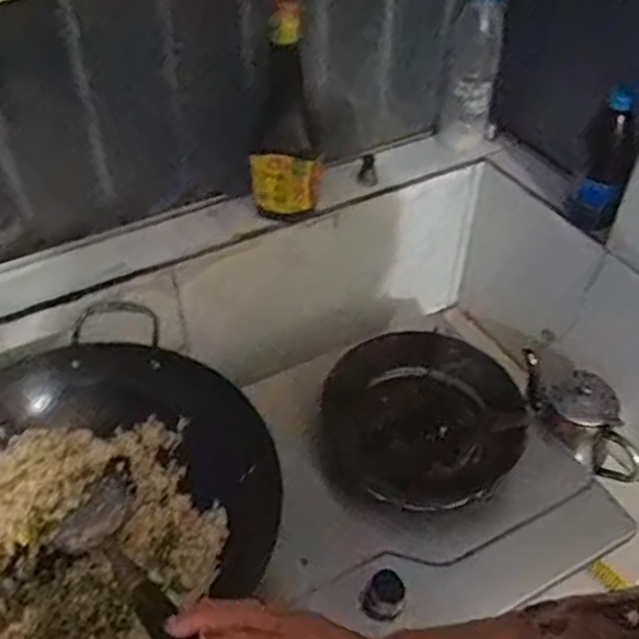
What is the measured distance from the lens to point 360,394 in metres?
0.911

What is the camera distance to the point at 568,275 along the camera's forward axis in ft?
3.160

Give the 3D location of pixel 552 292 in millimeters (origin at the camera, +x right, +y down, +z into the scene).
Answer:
(317, -37, 998)

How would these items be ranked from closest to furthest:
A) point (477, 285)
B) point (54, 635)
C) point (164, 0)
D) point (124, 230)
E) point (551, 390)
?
point (54, 635) < point (164, 0) < point (124, 230) < point (551, 390) < point (477, 285)

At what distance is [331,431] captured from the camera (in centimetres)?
87.0

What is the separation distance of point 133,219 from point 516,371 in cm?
59.1

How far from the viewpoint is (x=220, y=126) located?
0.837 meters

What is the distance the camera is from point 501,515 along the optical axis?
2.821 ft

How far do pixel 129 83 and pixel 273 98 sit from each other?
0.156 m

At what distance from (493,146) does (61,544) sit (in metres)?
0.728

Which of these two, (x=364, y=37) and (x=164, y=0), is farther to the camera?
(x=364, y=37)

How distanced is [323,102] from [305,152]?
0.091 meters

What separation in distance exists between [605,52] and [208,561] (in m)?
0.784

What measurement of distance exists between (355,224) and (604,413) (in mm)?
388

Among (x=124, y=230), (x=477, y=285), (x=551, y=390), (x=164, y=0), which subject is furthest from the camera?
(x=477, y=285)

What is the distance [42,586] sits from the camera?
2.306 ft

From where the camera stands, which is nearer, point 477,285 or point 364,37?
point 364,37

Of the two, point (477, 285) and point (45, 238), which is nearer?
point (45, 238)

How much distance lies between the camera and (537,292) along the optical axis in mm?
1019

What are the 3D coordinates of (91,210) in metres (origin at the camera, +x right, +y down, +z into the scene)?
(-0.260, -0.124, 0.836)

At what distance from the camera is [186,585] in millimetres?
684

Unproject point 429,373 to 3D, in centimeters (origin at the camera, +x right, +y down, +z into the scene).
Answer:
(14.2, 6.9, 94.9)

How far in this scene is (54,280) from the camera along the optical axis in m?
0.820
